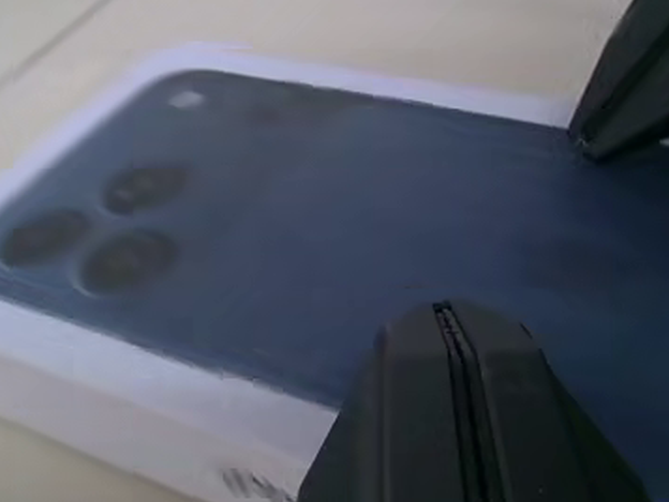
how far the white box at [55, 360] from the spot at [220, 491]
Measure in meters. Use a full sentence. The Euclidean distance from the white box at [55, 360] to the spot at [220, 491] measures 0.031 m.
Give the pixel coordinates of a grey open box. This image doesn't seem to have a grey open box in it.
